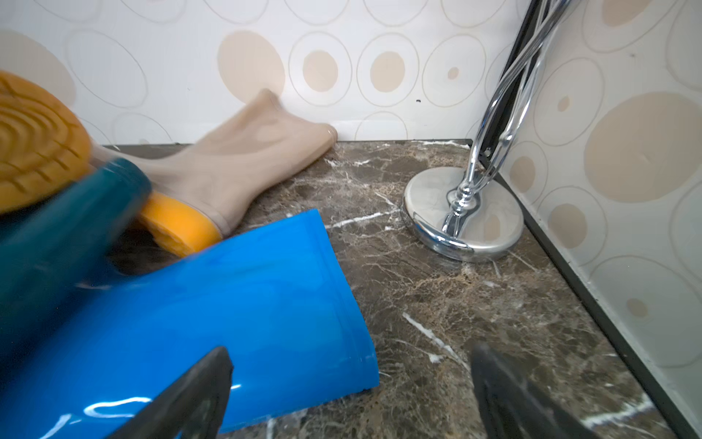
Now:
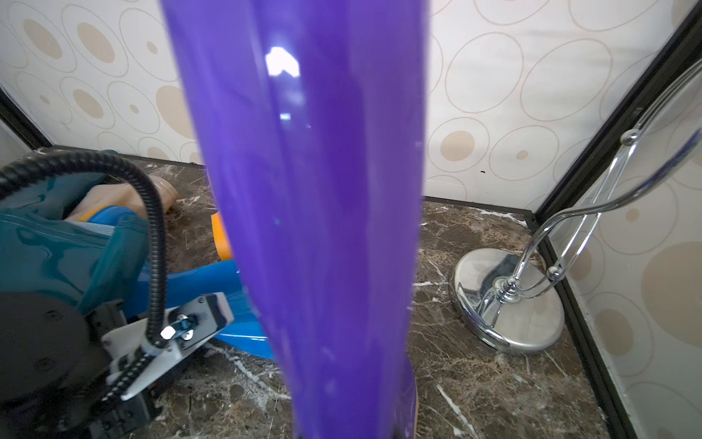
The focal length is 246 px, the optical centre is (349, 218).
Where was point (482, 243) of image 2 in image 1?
[429, 168]
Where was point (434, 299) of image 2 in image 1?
[387, 227]
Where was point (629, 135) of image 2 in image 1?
out of view
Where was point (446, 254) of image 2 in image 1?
[394, 184]
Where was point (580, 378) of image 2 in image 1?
[549, 269]
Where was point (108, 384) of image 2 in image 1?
moved
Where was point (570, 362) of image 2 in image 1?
[536, 257]
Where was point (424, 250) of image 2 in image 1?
[369, 185]
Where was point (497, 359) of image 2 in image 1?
[464, 271]
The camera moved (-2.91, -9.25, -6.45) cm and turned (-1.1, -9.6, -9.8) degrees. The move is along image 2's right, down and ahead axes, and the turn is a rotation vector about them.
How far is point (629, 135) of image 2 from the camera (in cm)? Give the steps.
Match in image 1: out of view, so can't triangulate
Depth ≈ 21.5 cm
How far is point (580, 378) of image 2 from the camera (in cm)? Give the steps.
Match in image 1: (549, 269)
Lens distortion: small, but non-square pixels can throw off triangulation
Depth ≈ 29.3 cm
